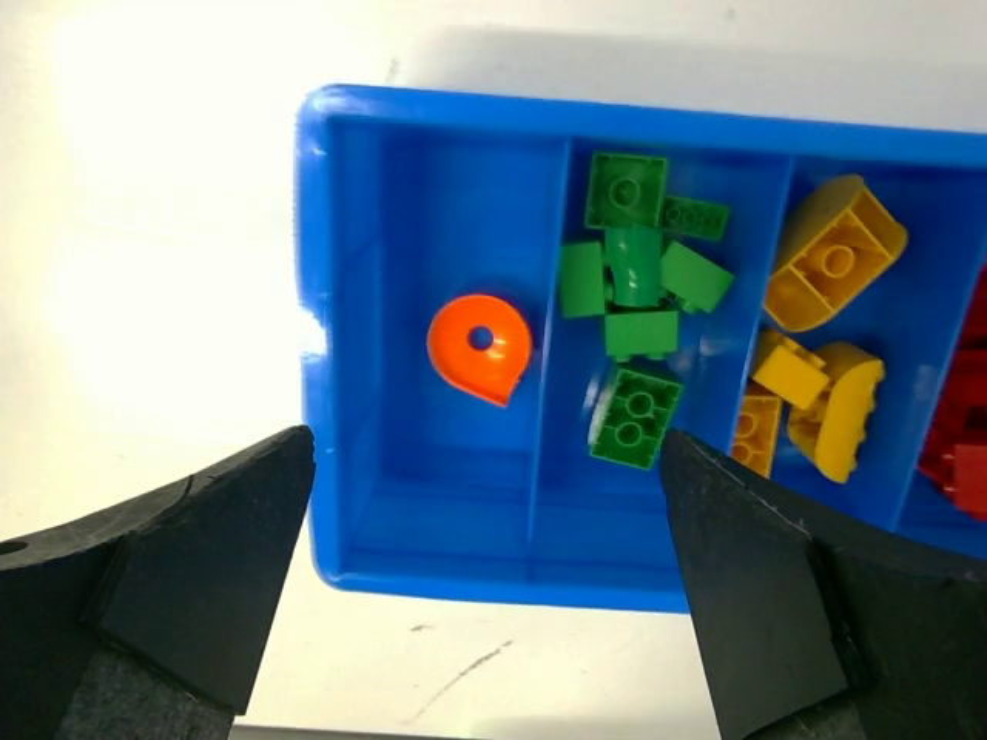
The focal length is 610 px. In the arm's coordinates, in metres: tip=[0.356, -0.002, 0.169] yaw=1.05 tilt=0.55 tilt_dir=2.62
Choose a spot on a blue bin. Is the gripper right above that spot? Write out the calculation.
Blue bin: pixel (463, 108)
Where the gripper would land: (498, 309)
Offset right in the image ~ -0.009 m
Offset up in the image ~ 0.082 m
Image right, in the arm's axes = (cos(yaw), sin(yaw)) = (cos(1.05), sin(1.05)) = (0.498, 0.867)
Image up, in the arm's axes = (-sin(yaw), cos(yaw)) = (-0.867, 0.498)
Move = offset right * image right + offset up * image up = -0.009 * (0.498, 0.867) + 0.082 * (-0.867, 0.498) = (-0.076, 0.033) m
Goal = tip + move = (0.356, -0.002) + (-0.076, 0.033) = (0.280, 0.031) m
Length of the move = sqrt((-0.076)**2 + 0.033**2) = 0.083 m
Lined up (within 0.02 m)? 0.083 >= 0.02, so no
